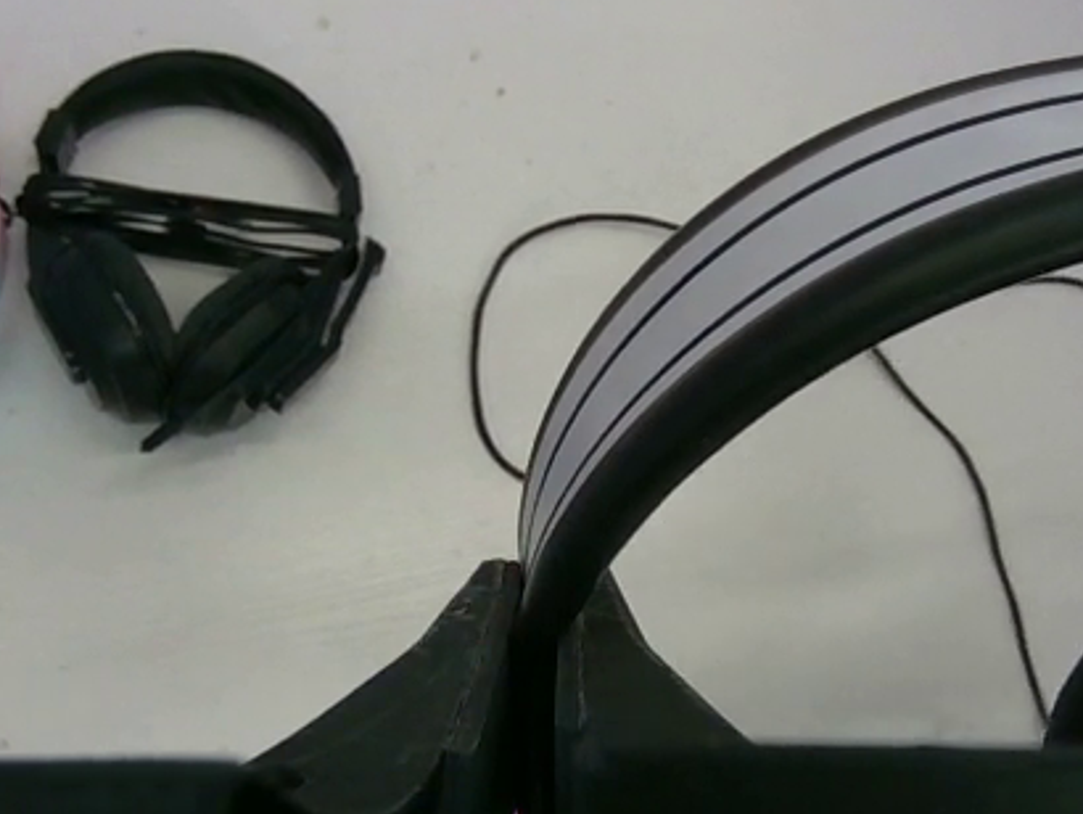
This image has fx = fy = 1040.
Tapping the headphones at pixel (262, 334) on its right edge sends it which way, toward the centre or away from the centre of the image?
=> away from the centre
Turning the image 90 degrees clockwise, in which half would the headphones land, bottom or top?
=> top
